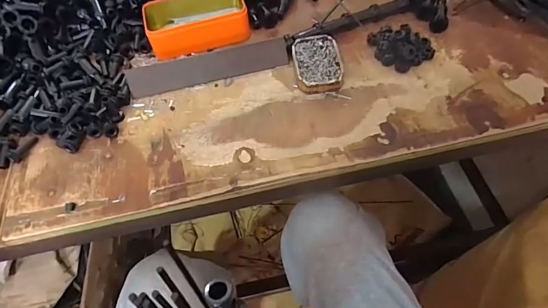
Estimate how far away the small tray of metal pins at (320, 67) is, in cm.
48.7
